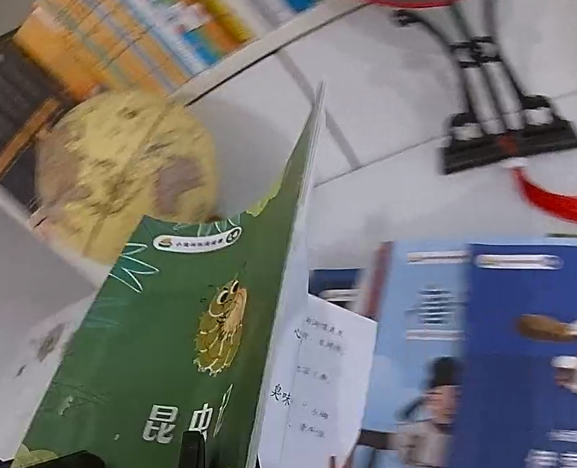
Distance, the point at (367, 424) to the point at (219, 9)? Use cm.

46.2 centimetres

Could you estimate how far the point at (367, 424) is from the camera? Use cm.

23.0 centimetres

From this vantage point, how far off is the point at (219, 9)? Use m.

0.454 metres

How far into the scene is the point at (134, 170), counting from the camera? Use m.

0.348 metres

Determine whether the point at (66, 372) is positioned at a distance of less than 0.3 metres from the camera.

yes

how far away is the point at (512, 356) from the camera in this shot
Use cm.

21.8 centimetres

